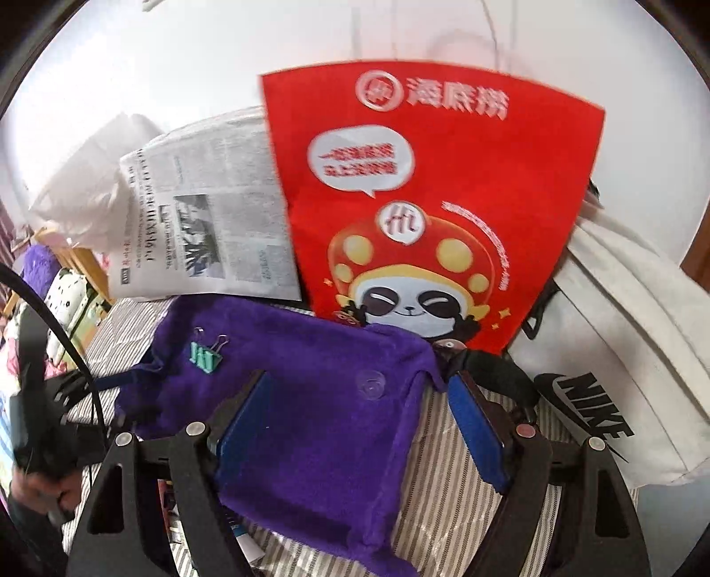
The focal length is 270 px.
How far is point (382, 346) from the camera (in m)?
0.267
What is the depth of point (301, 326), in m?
0.292
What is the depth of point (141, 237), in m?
0.255
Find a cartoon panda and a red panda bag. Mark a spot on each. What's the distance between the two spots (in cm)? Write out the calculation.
Cartoon panda: pixel (408, 269), depth ≈ 22.1 cm
Red panda bag: pixel (435, 187), depth ≈ 16.8 cm
Offset in the image plane ≈ 5.2 cm
Depth offset = 22.1 − 16.8 = 5.3 cm
Distance = √(offset in the image plane² + depth offset²) = √(5.2² + 5.3²) = 7.4 cm
